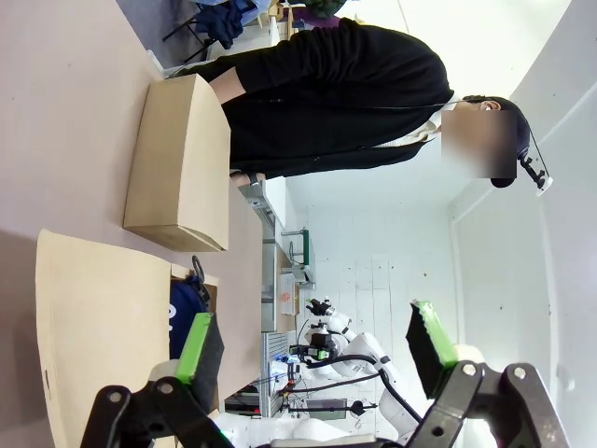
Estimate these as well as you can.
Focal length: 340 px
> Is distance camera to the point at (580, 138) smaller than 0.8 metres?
no
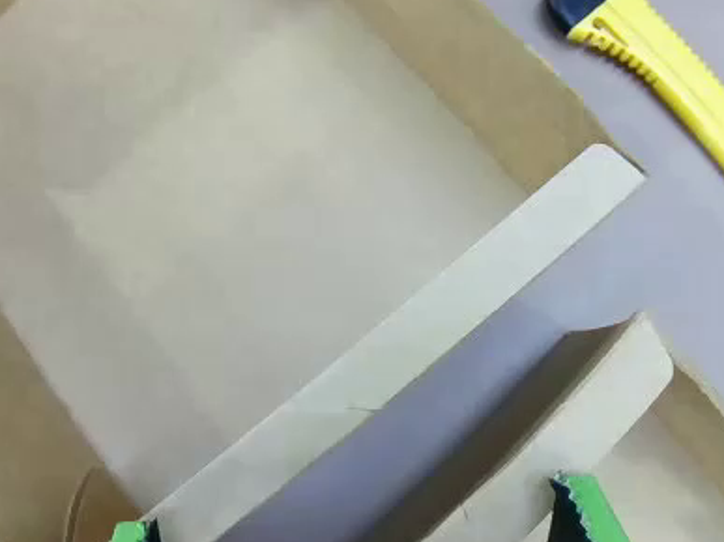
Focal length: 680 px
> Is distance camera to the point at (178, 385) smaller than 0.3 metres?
yes
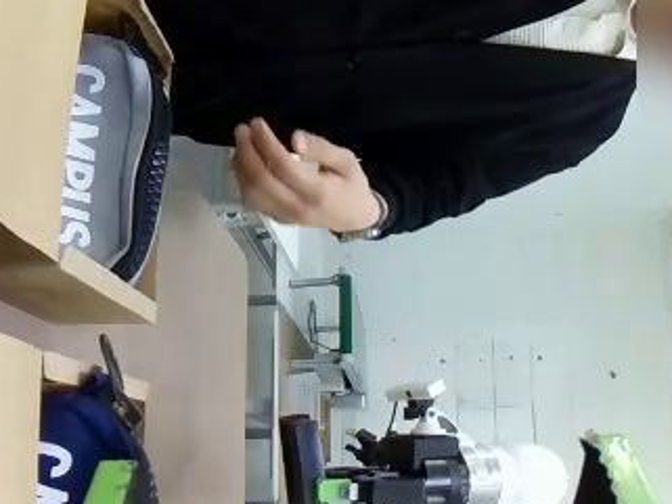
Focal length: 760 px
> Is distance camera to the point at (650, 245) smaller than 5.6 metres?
yes
